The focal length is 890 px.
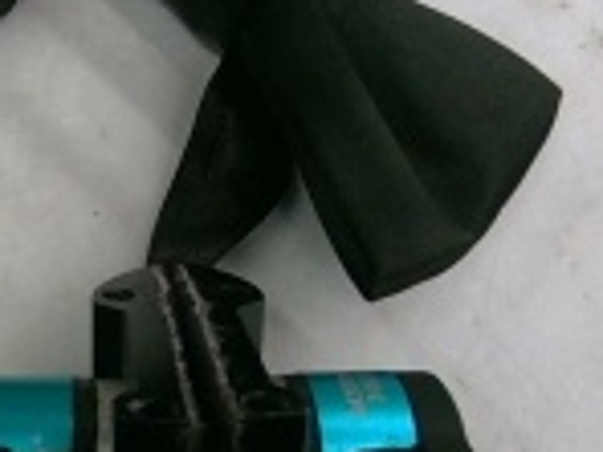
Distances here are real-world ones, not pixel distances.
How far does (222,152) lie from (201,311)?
3.5 centimetres

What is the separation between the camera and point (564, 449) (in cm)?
12.0

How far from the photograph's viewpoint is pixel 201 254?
0.116 metres

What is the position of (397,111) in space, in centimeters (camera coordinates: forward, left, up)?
(11.5, -1.1, 1.4)

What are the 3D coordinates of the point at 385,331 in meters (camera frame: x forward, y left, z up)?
(0.119, -0.010, -0.014)

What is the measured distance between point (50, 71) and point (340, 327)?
5.2 centimetres

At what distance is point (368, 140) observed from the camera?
111mm

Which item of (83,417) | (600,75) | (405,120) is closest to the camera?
(83,417)

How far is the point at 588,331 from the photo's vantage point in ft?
0.411

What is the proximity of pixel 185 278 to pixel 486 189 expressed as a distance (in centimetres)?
4.3

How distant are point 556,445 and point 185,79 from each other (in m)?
0.067

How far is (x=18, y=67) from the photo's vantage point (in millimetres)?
120

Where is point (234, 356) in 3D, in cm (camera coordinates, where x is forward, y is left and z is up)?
(8.5, 0.6, -1.2)

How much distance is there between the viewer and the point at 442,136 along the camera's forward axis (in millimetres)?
117

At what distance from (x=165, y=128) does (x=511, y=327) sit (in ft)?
0.171

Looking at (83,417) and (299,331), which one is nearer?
(83,417)

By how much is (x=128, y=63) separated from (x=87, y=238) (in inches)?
1.03

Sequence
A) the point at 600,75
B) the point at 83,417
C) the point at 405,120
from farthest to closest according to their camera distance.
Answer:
1. the point at 600,75
2. the point at 405,120
3. the point at 83,417

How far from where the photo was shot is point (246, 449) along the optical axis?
0.077 metres

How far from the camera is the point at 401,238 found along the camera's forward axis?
0.355 feet

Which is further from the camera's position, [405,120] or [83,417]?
[405,120]

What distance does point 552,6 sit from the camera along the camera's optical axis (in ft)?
0.458
